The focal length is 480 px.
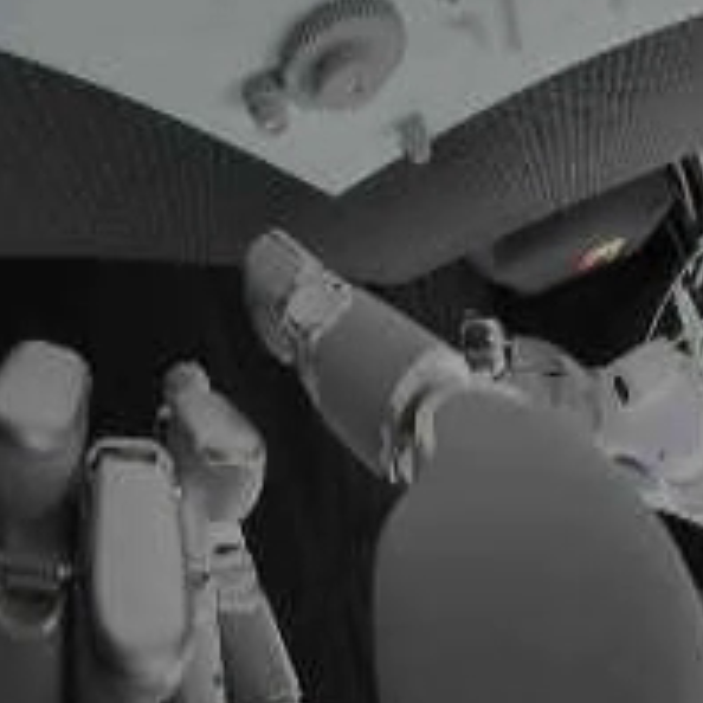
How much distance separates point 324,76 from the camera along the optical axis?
208mm

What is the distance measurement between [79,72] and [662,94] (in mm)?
473

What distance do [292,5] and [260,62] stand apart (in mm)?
32

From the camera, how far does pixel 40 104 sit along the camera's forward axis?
0.560 feet

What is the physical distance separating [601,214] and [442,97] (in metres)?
1.39

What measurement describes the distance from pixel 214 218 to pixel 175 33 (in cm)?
18.2

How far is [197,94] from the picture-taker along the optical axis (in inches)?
8.33

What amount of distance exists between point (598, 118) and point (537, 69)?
0.529ft

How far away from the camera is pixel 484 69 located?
282 mm

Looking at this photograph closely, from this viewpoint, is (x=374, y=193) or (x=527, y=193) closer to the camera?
(x=374, y=193)

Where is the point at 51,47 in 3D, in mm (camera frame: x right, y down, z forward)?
(-107, -95, 146)

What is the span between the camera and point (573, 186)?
2.019 feet

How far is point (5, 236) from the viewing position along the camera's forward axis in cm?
23.4

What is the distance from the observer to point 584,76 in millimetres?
330

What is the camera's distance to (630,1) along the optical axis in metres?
0.24

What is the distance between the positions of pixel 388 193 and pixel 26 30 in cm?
34.1

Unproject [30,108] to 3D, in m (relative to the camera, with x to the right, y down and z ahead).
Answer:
(-0.133, -0.088, 0.168)

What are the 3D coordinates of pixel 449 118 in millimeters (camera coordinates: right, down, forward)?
(71, -134, 332)

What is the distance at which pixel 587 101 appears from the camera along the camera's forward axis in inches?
14.68
